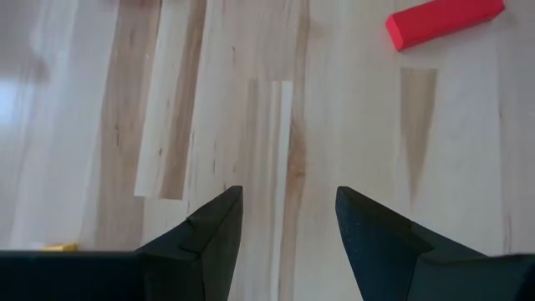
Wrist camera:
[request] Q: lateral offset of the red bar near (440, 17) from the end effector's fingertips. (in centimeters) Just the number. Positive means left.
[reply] -13.3
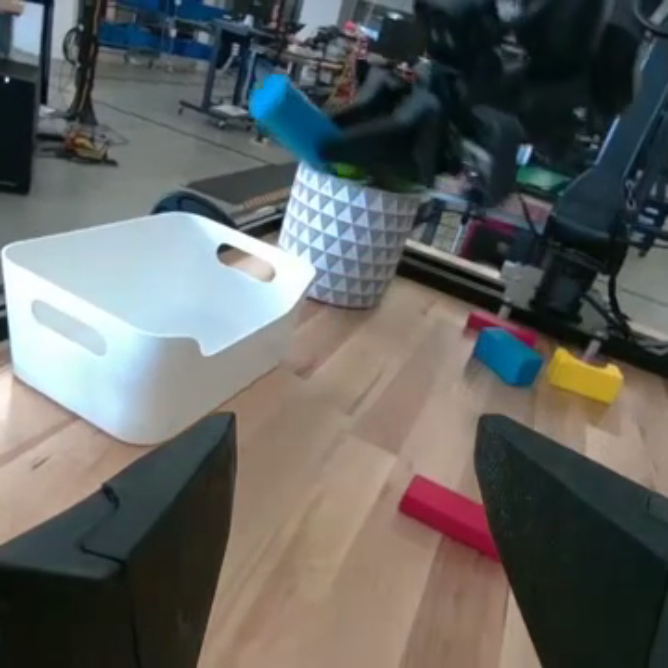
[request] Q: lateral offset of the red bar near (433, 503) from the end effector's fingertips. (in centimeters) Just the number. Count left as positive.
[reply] -6.1
